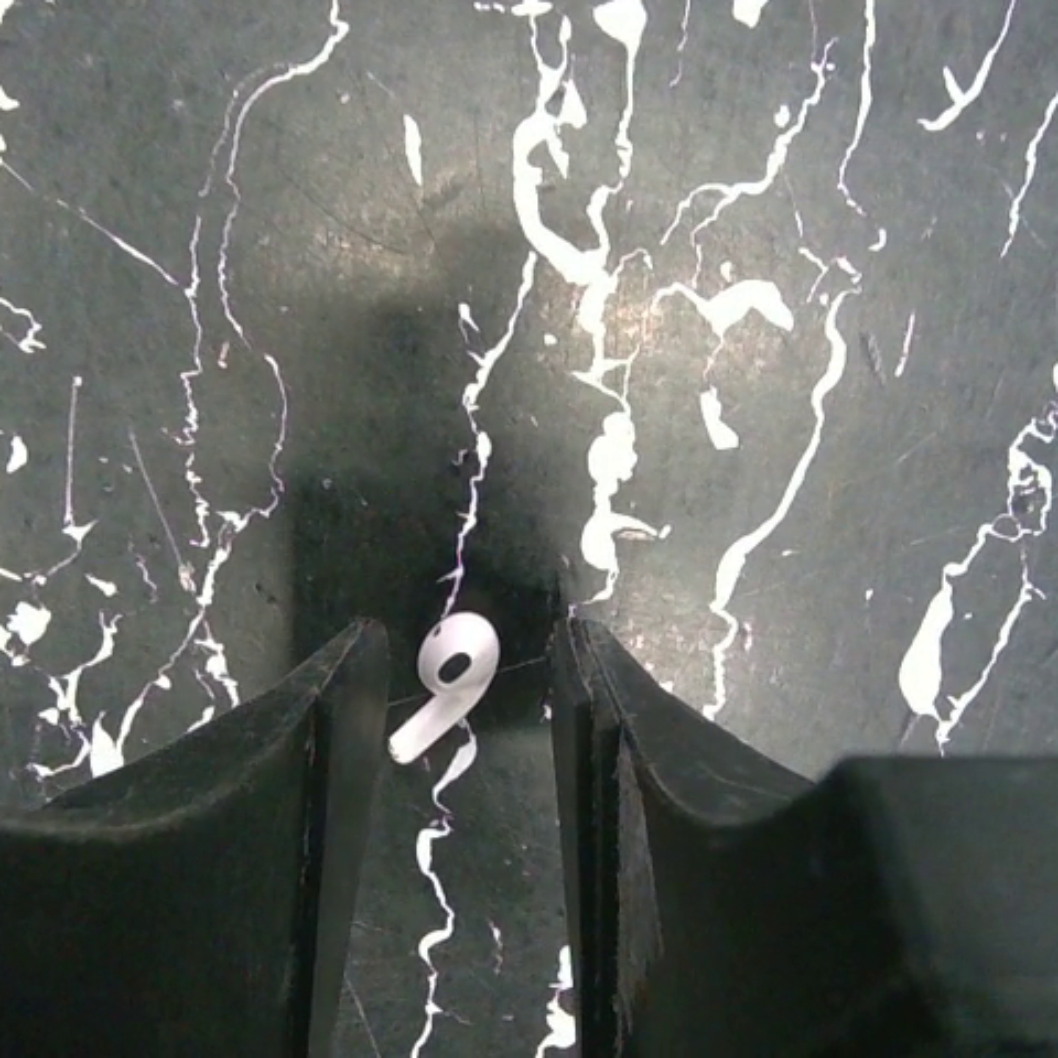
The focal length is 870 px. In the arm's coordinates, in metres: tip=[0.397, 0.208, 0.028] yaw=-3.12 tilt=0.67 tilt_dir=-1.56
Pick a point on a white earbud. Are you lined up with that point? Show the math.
White earbud: pixel (457, 662)
Where the gripper would land, going straight down: (468, 624)
Gap right in the picture ≈ -0.002 m
Gap up in the picture ≈ -0.006 m
Picture right, in the arm's axes = (cos(yaw), sin(yaw)) = (cos(-3.12), sin(-3.12)) = (-1.000, -0.022)
Picture up, in the arm's axes = (-sin(yaw), cos(yaw)) = (0.022, -1.000)
Move = gap right * picture right + gap up * picture up = -0.002 * (-1.000, -0.022) + (-0.006) * (0.022, -1.000) = (0.002, 0.006) m
Target = tip + move = (0.397, 0.208) + (0.002, 0.006) = (0.399, 0.214) m
Length of the move = sqrt(0.002^2 + 0.006^2) = 0.006 m
Lined up (within 0.02 m)? 0.006 < 0.02, so yes
